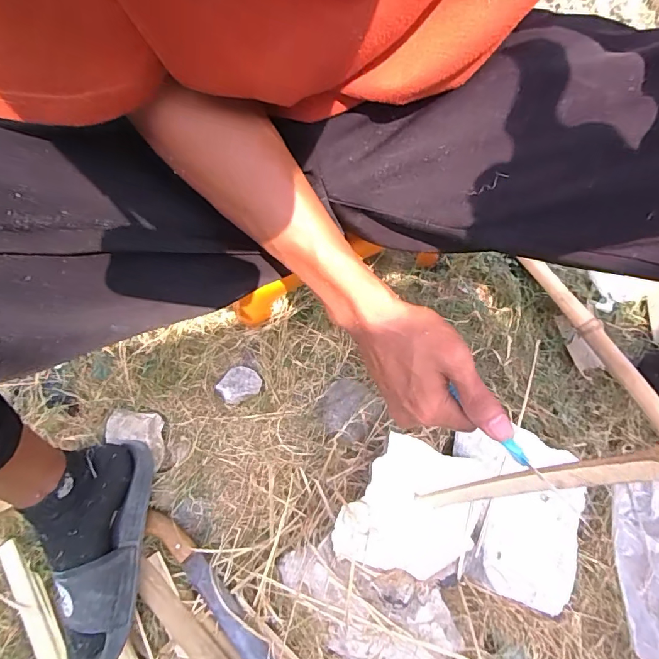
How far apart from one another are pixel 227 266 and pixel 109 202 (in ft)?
0.353

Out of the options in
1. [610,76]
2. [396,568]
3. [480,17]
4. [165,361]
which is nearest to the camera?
[480,17]

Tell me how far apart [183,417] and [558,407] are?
20.70 inches

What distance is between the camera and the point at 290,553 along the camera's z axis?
0.536 m

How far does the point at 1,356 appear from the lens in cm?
25.9

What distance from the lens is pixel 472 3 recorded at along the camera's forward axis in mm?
245

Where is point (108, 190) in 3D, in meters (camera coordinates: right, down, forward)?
(-0.144, -0.091, 0.284)

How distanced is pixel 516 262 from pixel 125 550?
65.2 cm

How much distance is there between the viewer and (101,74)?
0.216 metres

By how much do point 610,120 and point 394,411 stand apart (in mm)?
235

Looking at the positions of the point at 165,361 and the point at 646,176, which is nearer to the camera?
the point at 646,176

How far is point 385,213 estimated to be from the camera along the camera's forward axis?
1.153ft

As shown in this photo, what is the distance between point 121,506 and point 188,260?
1.187 feet

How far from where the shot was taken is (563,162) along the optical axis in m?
0.290

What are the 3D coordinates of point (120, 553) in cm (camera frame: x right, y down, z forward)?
(-24.6, 26.4, 51.2)

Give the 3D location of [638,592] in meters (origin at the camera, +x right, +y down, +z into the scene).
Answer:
(0.362, 0.308, 0.510)

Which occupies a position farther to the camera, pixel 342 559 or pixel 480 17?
pixel 342 559

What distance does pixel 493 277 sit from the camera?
66.1 cm

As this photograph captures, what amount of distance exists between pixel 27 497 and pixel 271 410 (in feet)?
0.982

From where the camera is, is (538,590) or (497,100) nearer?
(497,100)

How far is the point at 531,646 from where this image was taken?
53.3 centimetres

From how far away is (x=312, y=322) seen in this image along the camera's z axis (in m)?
0.627

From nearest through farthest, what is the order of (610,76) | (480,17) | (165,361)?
(480,17) < (610,76) < (165,361)
